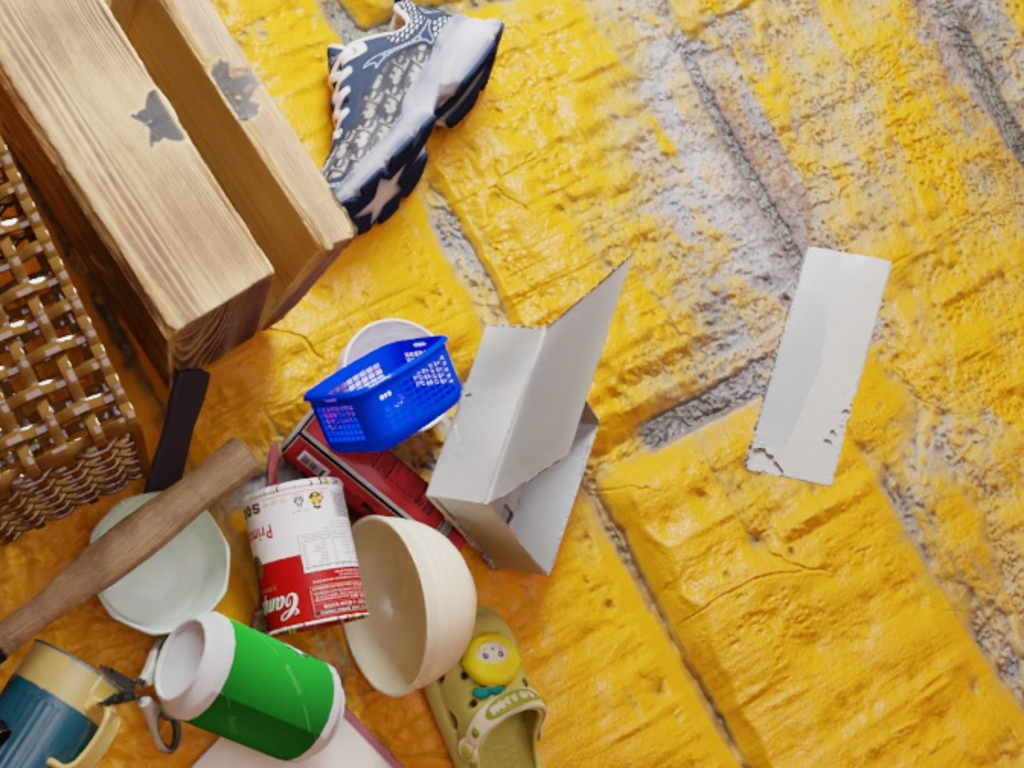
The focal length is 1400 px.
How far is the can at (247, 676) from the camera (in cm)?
111.0
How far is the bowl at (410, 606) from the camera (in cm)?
116.5
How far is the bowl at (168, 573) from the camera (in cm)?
114.8
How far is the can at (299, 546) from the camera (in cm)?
116.0
